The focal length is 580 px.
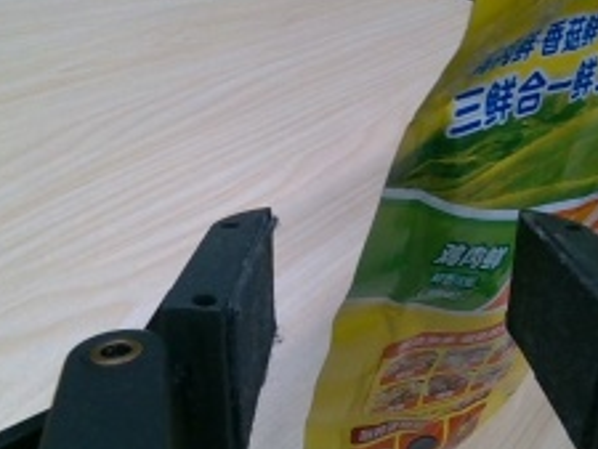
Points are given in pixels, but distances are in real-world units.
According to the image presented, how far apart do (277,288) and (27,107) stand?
0.651ft

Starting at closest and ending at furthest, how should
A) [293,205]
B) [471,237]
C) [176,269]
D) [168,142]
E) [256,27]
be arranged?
[471,237] → [176,269] → [293,205] → [168,142] → [256,27]

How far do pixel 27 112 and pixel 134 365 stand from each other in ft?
1.065

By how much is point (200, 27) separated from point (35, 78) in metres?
0.138

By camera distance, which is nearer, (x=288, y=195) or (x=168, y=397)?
(x=168, y=397)

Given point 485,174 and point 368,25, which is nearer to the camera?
point 485,174

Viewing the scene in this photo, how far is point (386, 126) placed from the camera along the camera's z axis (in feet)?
1.294

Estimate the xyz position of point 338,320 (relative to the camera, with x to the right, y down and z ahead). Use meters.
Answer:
(0.009, 0.022, 0.130)

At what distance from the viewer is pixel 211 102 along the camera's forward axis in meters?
0.389

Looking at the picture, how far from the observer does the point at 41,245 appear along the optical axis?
277 mm

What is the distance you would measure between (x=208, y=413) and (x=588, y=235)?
0.067 meters

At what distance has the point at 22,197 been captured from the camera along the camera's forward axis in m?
0.300

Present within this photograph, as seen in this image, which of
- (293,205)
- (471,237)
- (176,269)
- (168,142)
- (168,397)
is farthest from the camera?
(168,142)

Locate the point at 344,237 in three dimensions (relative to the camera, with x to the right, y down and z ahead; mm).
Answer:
(24, 7, 304)

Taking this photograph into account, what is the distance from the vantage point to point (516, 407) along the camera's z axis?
235 mm

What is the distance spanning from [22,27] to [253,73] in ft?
0.540

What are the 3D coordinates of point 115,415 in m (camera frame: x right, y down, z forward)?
(-0.019, 0.021, 0.063)

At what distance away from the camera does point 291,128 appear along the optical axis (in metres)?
0.377

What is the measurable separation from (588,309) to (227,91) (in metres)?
0.352

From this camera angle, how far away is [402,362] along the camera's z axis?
5.61 inches

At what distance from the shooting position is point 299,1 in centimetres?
53.9

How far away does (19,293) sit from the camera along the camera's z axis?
0.836 ft

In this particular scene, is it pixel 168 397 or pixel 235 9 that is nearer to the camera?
pixel 168 397
